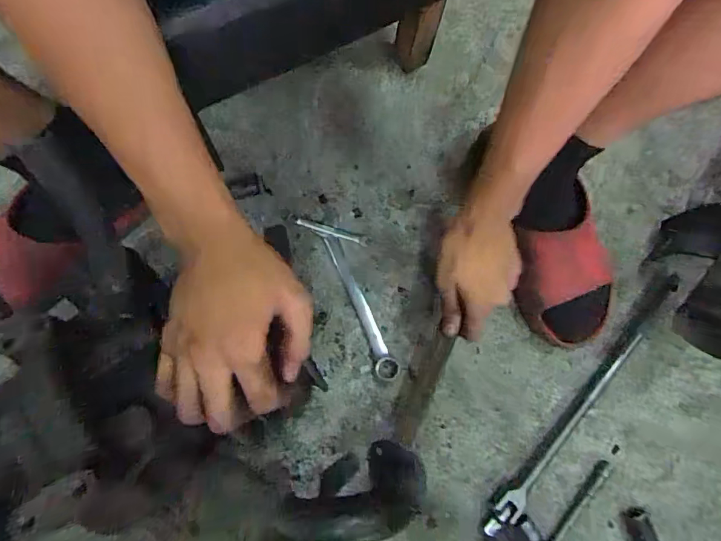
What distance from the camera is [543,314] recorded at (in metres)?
0.52

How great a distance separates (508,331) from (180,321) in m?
0.38

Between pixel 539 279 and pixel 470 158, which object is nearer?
pixel 539 279

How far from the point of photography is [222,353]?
0.932 feet

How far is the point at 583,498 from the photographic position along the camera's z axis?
1.653 ft

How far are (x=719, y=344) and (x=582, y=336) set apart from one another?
0.12 m

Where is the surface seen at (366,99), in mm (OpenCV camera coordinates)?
(8, -229, 606)

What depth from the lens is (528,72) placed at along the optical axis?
0.32 meters

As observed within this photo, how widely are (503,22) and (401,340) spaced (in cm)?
45.9

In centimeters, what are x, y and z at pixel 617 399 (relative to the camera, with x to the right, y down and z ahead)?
(29.8, 15.0, 52.4)

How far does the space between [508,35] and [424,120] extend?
171 millimetres

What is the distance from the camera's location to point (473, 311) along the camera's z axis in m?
0.45

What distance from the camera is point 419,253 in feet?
1.85

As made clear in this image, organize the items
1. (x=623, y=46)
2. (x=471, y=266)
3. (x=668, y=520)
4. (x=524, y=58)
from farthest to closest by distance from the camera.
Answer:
1. (x=668, y=520)
2. (x=471, y=266)
3. (x=524, y=58)
4. (x=623, y=46)

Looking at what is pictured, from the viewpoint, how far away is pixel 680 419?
1.713 feet

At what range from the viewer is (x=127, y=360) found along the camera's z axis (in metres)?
0.36

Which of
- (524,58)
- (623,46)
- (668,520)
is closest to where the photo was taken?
(623,46)

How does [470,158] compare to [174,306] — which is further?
[470,158]

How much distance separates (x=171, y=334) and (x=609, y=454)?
1.595 feet

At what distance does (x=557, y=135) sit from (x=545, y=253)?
192mm

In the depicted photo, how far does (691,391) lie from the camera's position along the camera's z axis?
0.53 meters

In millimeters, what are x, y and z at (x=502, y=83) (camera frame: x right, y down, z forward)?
(190, -249, 604)
